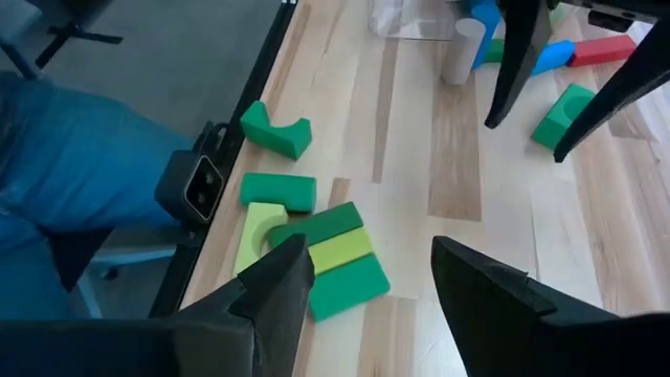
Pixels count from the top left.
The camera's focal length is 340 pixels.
> left or right of the gripper, the green block located at [573, 101]?
right
> Is the red block located at [610, 48] left or right of the robot hand?
right
> What is the remaining forward travel for the fingers to reach the red block located at [610, 48]? Roughly is fine.
approximately 31 cm
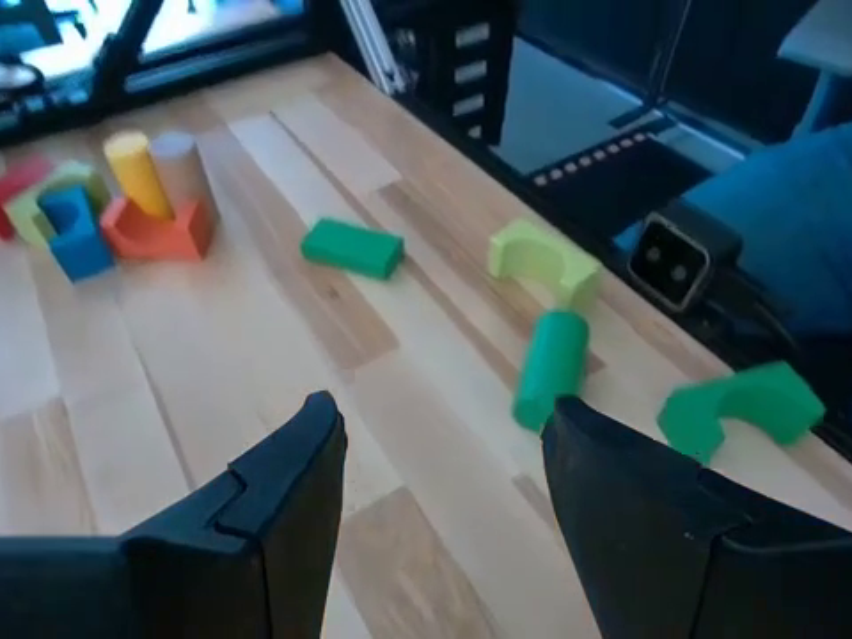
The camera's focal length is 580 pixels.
> left or right of the gripper, the green block located at [357, 249]?
left
> Is the yellow cylinder located at [128, 144] left or right of the robot hand?
left
> What is the remaining forward travel for the fingers to reach the green block located at [357, 249]? Roughly is fine.
approximately 26 cm
